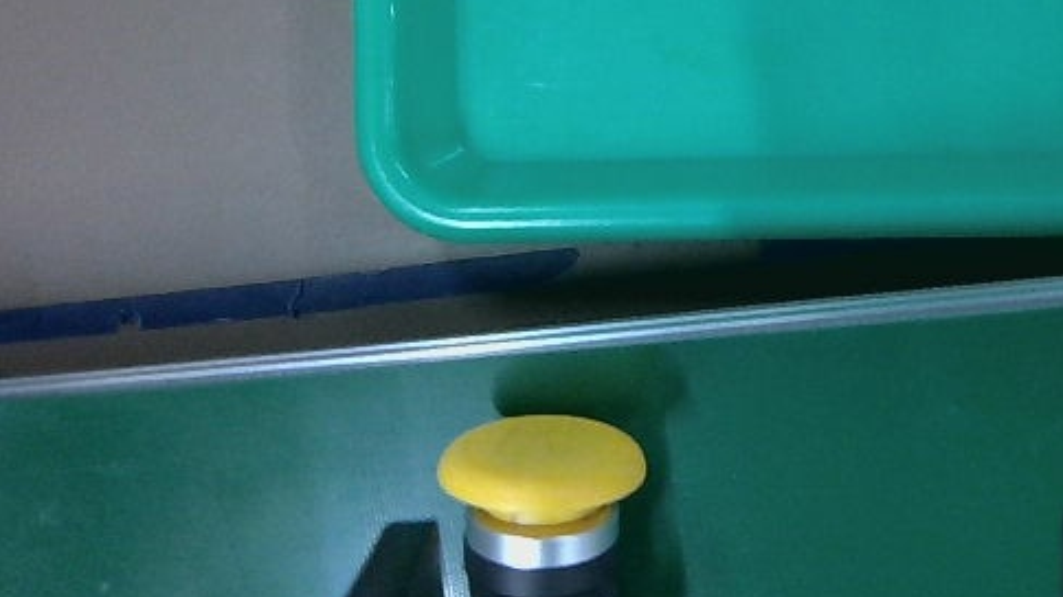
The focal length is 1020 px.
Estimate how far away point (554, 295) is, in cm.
28.4
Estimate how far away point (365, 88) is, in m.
0.261
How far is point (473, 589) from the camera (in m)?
0.207
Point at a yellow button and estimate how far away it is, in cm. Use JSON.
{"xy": [536, 470], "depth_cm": 20.2}
